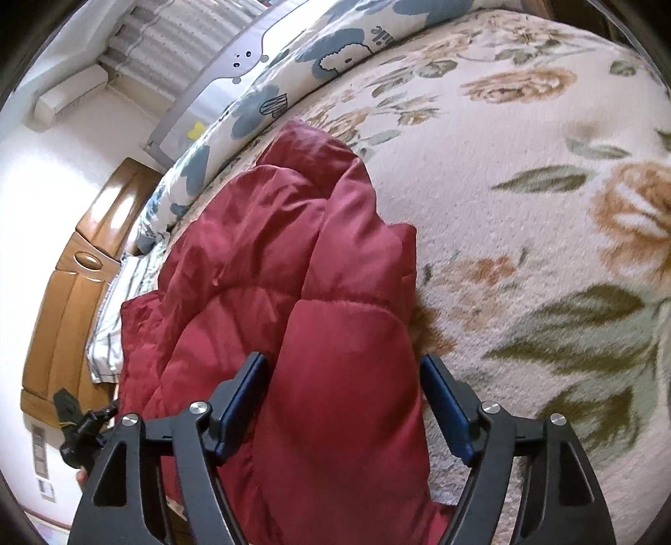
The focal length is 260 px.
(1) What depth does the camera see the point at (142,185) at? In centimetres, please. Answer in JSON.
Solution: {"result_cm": 128.7}
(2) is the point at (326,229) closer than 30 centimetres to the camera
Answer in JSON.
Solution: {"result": true}
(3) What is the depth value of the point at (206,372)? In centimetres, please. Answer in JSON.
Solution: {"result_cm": 12.9}
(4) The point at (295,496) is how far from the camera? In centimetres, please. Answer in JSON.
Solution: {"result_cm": 7.9}
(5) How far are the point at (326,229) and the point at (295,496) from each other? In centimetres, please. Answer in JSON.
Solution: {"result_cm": 12.4}
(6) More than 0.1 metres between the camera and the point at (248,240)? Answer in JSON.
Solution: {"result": true}
